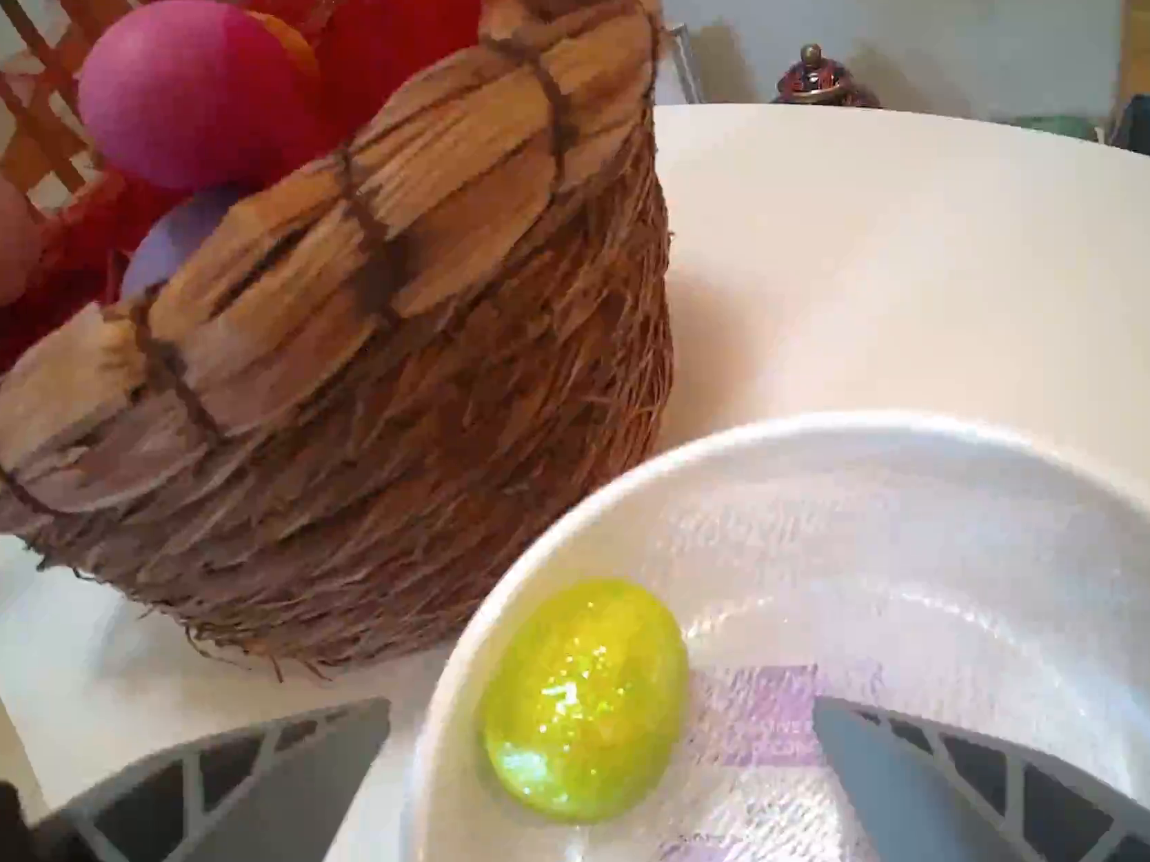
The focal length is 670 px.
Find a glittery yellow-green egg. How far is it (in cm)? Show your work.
Pixel: (586, 701)
Edge pixels: (534, 811), (645, 588)
Span in the image = sqrt((645 - 534)**2 + (811 - 588)**2) = 249 px
Actual span ~ 4.3 cm
Depth = focal length * actual span / span in the image = 670 * 4.3 / 249 = 11.6 cm
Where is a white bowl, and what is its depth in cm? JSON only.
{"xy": [1069, 519], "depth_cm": 10.9}
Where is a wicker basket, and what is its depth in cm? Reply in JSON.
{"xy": [341, 384], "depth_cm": 11.7}
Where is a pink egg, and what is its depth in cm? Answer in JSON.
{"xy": [190, 89], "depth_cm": 11.1}
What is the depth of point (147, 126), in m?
0.11
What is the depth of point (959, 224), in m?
0.23
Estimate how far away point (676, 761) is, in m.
0.14
